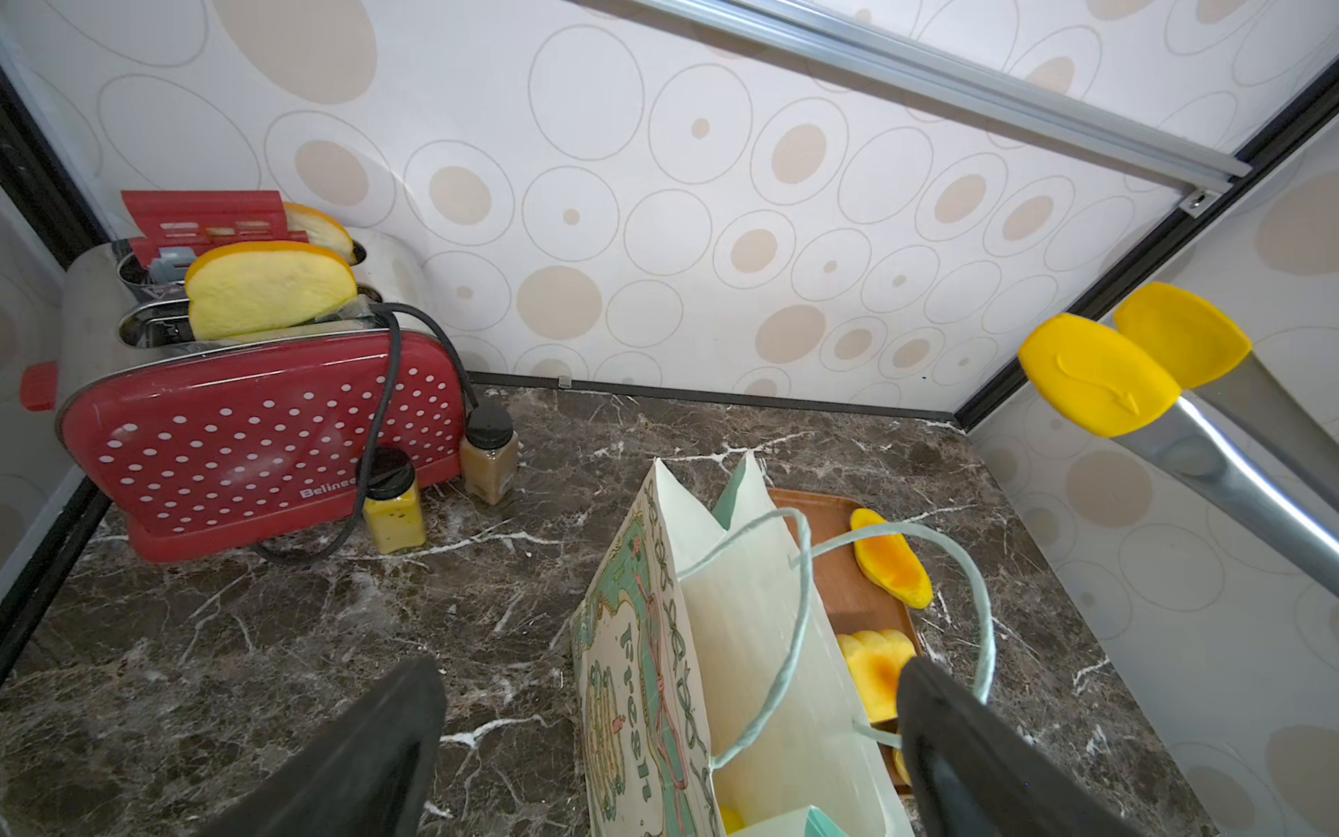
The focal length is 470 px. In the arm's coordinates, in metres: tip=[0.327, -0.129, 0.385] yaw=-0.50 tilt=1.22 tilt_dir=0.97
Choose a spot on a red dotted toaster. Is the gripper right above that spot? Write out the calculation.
Red dotted toaster: at (216, 434)
Going straight down, the gripper lands at: (531, 822)
Offset right in the picture: about -0.265 m
Offset up in the picture: about 0.188 m
Picture right, in the arm's axes = (cos(yaw), sin(yaw)) = (cos(-0.50), sin(-0.50)) = (0.878, -0.479)
Picture up, in the arm's axes = (-sin(yaw), cos(yaw)) = (0.479, 0.878)
Move = offset right * picture right + offset up * picture up = -0.265 * (0.878, -0.479) + 0.188 * (0.479, 0.878) = (-0.143, 0.292) m
Goal = tip + move = (0.327, -0.129) + (-0.143, 0.292) = (0.184, 0.163) m
Distance to move = sqrt((-0.143)^2 + 0.292^2) = 0.325 m
Lined up (within 0.02 m)? 0.325 >= 0.02, so no
